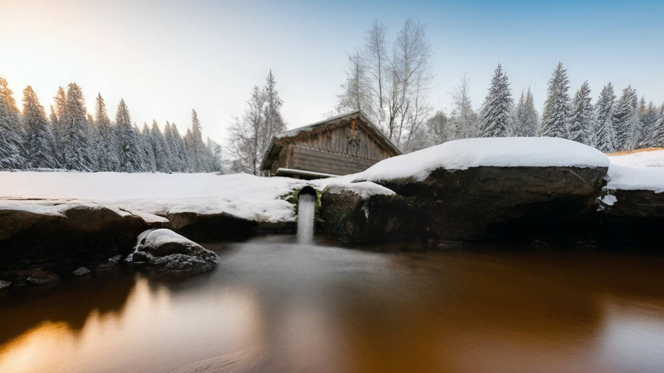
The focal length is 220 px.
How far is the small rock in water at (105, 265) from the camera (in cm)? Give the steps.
Edges: (94, 267), (120, 258)
True span ≈ 46.8 cm
Apparent span = √((120 - 94)² + (267 - 258)²) = 28 px
Depth = focal length × true span / apparent span = 220 × 46.8 / 28 = 367.7 cm
